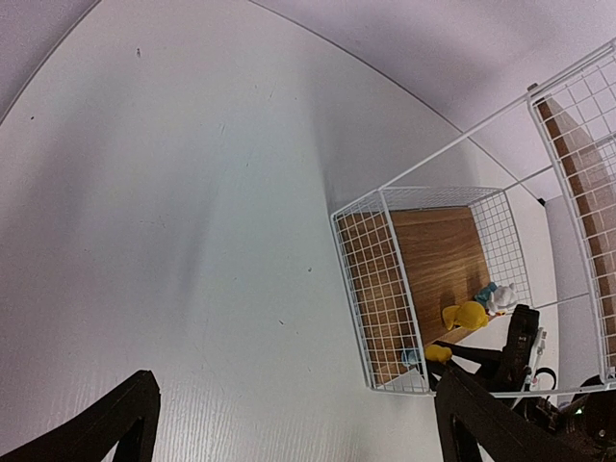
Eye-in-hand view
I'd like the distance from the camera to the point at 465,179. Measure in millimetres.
About 551 mm from the camera.
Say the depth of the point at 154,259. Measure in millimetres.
Around 257 mm.
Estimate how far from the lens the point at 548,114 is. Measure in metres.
Its depth is about 0.160 m.
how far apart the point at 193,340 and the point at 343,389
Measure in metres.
Close to 0.160 m.
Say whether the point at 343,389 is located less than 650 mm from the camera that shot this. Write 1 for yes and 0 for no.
1
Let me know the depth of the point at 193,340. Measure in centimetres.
25.3 cm, roughly.
